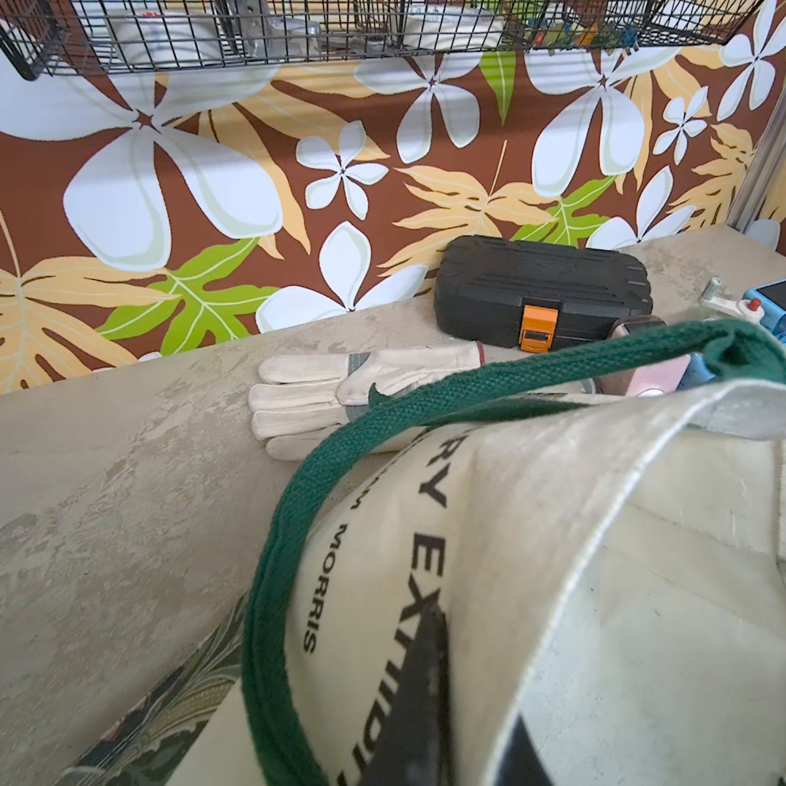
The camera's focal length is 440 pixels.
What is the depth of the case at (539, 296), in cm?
48.1
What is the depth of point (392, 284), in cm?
58.5
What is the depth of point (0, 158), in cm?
35.1
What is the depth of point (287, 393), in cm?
43.8
